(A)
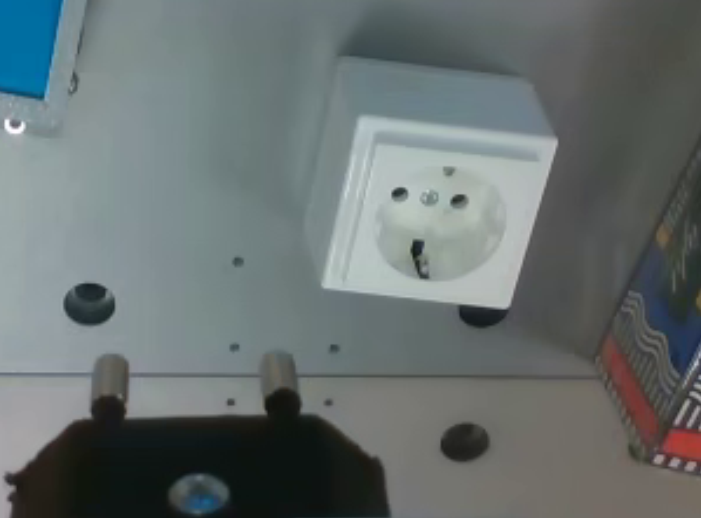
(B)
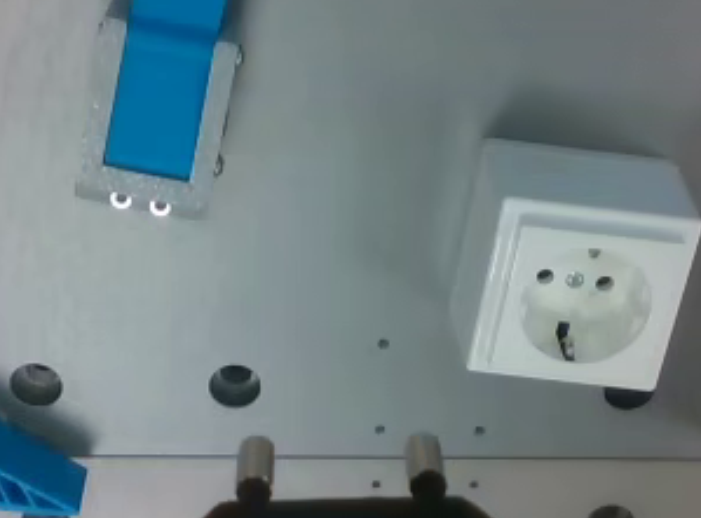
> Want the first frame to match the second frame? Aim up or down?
Up
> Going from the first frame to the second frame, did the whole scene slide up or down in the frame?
Down
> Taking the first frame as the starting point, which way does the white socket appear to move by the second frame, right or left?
Right
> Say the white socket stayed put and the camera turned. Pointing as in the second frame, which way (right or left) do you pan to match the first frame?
Right
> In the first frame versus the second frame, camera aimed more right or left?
Right
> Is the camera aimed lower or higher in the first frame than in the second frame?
Lower
